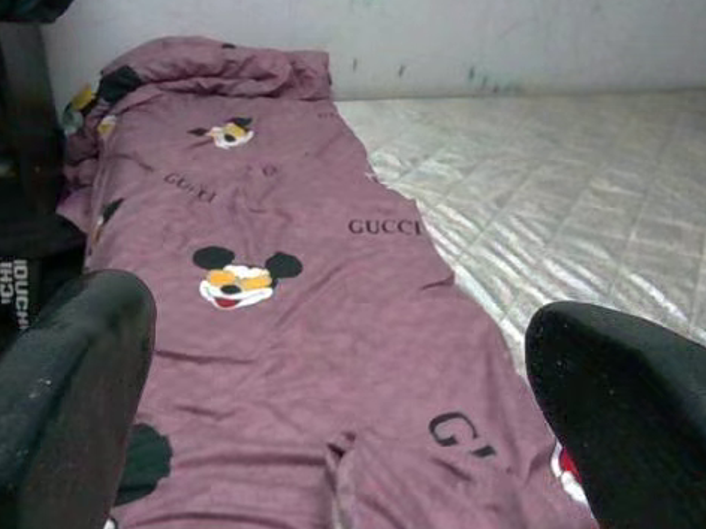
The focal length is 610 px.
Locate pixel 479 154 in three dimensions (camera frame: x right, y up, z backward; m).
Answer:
(0.238, 0.209, -1.181)

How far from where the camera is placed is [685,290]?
2.646 ft

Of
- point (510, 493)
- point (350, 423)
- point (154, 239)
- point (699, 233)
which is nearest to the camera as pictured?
point (510, 493)

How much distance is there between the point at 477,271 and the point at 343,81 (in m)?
0.775

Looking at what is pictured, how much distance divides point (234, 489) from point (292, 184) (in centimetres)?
56.6

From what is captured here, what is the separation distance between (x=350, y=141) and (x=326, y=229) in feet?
1.096

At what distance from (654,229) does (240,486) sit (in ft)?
2.517

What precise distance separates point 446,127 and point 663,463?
4.225ft

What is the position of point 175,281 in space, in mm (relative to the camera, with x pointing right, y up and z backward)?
(-214, -21, -714)

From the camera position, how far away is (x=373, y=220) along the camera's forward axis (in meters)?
0.866

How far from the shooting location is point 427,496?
416mm

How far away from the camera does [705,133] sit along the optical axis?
4.616 feet

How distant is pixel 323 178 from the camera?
3.155 feet

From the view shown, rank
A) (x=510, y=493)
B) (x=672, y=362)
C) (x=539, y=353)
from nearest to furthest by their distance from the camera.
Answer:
(x=672, y=362) < (x=539, y=353) < (x=510, y=493)

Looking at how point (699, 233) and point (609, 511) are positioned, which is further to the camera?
point (699, 233)

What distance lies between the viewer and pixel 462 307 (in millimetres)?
711

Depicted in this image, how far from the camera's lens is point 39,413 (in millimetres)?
59

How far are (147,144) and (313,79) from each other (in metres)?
0.404

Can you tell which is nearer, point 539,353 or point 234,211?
point 539,353

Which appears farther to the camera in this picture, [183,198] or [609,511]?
[183,198]

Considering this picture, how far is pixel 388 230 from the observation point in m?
0.851

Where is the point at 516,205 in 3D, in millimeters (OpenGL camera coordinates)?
(260, 94, -995)

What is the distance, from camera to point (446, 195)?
101.1cm
